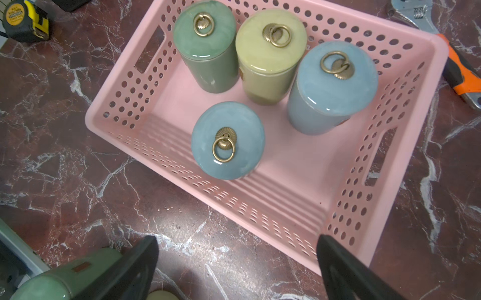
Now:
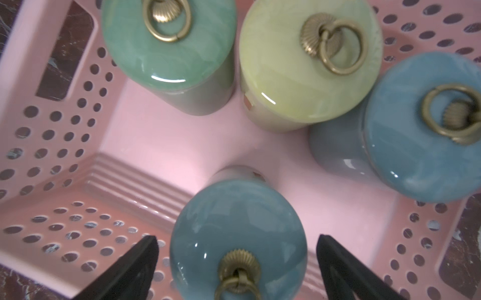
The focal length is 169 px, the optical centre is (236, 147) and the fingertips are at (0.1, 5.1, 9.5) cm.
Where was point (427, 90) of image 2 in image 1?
[324, 56]
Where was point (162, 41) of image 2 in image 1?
[200, 36]
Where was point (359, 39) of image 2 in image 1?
[288, 32]
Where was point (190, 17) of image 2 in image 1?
[213, 26]
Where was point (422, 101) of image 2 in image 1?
[320, 61]
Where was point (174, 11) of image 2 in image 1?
[206, 24]
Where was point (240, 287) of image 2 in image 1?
[225, 142]
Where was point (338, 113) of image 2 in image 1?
[284, 68]
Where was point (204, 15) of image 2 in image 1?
[219, 26]
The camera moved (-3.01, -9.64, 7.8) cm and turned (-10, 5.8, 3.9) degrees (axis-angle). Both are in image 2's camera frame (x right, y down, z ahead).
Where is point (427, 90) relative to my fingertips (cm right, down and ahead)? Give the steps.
Match in image 1: (324, 56)
Lens distortion: small
Corrected for the turn = (324, 56) rotated by (10, -5.8, -3.9) degrees = (305, 13)
Disparity in x = 305 - 427 = -122 px
Pixels from centre = 305 - 236 = 69 px
Depth = (focal length * move right - pixels from centre * move ahead) / disparity = (169 * (-3.01) - 69 * 7.8) / (-122) = (-508.69 - 538.2) / (-122) = -1046.89 / (-122) = 8.6 cm
Right of the camera: about 9.8 cm
Down from the camera: about -2.7 cm
From the fingertips = (right, down, depth) - fingertips = (9.8, -2.7, 8.6) - (0.1, 5.1, 9.5) = (9.7, -7.8, -0.9) cm
Between the fingers? no
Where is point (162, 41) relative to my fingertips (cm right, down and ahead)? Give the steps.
Match in image 1: (200, 36)
Lens distortion: small, but non-square pixels can throw off triangulation
Estimated depth: about 9.0 cm
Right of the camera: about -3.9 cm
Down from the camera: about -5.3 cm
From the fingertips = (right, down, depth) - fingertips = (-3.9, -5.3, 9.0) - (0.1, 5.1, 9.5) = (-4.0, -10.4, -0.5) cm
Between the fingers? no
